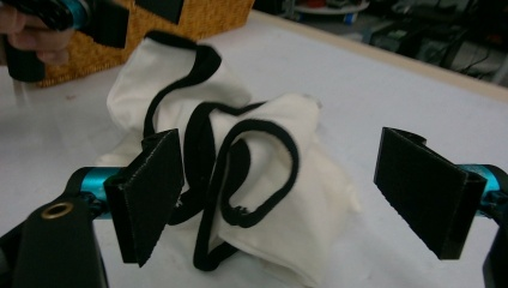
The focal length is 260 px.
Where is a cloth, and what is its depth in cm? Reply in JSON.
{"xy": [243, 202], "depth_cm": 14.0}
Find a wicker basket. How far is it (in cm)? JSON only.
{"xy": [210, 17], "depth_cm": 41.9}
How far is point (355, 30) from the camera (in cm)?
225.2
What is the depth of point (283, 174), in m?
0.14
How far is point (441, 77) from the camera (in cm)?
36.9
